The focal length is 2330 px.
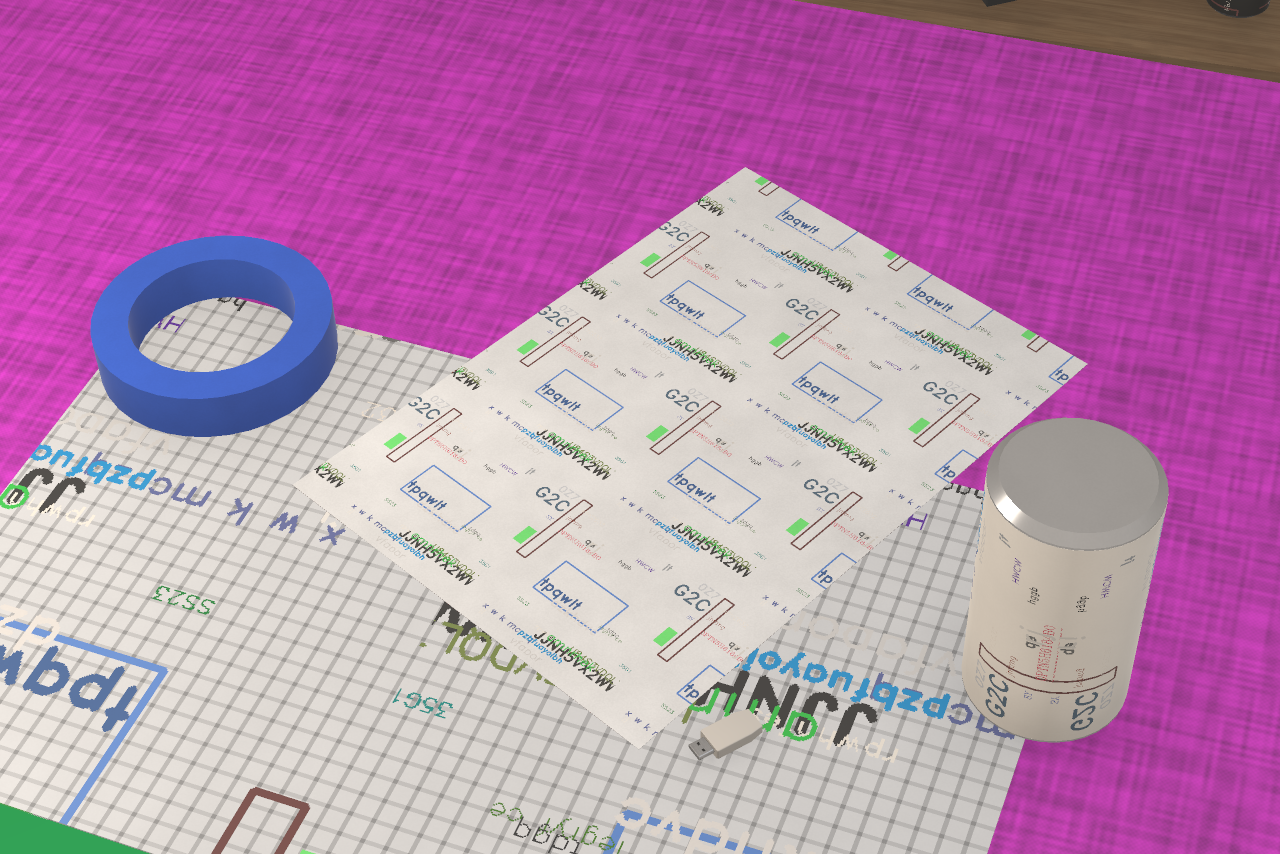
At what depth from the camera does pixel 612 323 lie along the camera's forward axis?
3.580ft

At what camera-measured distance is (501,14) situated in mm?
1267

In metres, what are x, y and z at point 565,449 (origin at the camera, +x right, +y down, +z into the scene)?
(-0.033, 0.010, 1.034)

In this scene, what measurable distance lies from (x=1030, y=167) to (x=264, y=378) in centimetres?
40.0

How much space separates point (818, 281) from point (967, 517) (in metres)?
0.162

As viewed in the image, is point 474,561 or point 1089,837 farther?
point 474,561

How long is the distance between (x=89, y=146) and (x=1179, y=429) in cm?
56.3

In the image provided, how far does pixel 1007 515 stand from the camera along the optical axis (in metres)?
0.842

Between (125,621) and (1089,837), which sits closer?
(1089,837)

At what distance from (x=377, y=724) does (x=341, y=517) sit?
0.114 m

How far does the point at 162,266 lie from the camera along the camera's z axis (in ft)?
3.573

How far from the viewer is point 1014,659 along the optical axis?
2.905 ft

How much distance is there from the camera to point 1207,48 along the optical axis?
7.800ft

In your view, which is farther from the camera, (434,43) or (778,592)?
(434,43)

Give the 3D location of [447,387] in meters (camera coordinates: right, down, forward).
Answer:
(-0.088, -0.018, 1.063)

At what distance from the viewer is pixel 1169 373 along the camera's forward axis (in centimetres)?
106.3

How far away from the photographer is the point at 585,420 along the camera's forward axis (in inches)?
41.21

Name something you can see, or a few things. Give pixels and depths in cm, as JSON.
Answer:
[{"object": "can", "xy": [1061, 577], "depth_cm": 84.4}, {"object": "plug", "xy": [727, 735], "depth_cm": 91.6}]
